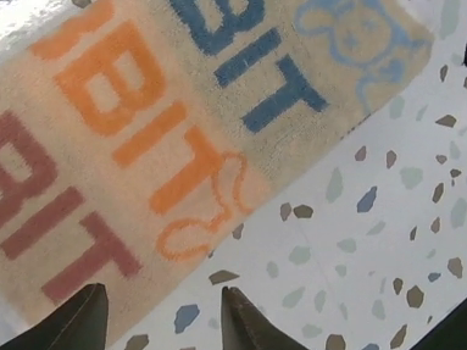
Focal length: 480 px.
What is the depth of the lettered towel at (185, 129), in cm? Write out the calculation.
True span: about 12.9 cm
Endpoints: (88, 9), (251, 210)
Span in pixels = sqrt((251 - 88)^2 + (210 - 9)^2) = 259 px
Depth = focal length * true span / span in pixels = 480 * 12.9 / 259 = 23.9 cm
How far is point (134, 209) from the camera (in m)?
0.234
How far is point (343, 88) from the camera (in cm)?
27.1
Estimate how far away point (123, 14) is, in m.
0.211
